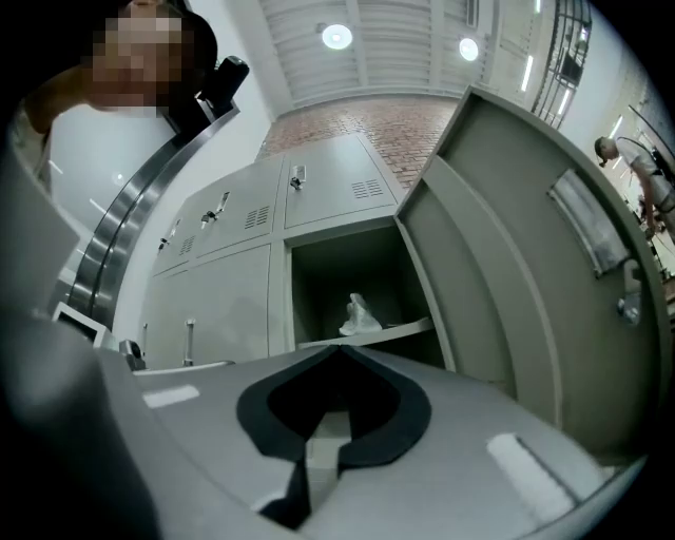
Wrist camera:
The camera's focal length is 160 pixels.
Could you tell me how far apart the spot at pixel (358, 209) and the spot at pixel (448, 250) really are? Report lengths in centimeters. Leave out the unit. 20.2
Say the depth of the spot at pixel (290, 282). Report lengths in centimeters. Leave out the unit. 30.2
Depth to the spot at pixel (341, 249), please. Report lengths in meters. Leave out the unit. 0.377
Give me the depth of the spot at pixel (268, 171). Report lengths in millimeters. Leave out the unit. 485
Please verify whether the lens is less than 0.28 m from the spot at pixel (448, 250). yes
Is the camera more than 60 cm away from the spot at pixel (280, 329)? no
